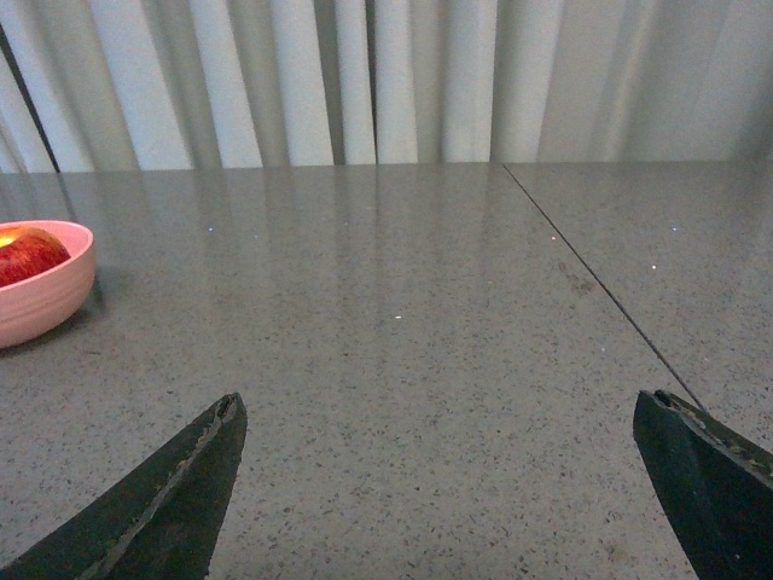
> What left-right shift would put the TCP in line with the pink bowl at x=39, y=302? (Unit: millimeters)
225 mm left
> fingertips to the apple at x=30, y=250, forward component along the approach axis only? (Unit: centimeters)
21.8 cm
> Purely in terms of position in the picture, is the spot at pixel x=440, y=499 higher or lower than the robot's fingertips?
Lower
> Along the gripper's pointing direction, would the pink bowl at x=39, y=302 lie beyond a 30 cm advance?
Nope
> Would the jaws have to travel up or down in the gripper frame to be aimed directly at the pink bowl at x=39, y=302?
Down
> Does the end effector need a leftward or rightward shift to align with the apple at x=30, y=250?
Left
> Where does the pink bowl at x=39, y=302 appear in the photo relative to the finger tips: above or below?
Above
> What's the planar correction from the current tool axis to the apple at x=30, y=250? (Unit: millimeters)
250 mm left, 65 mm down
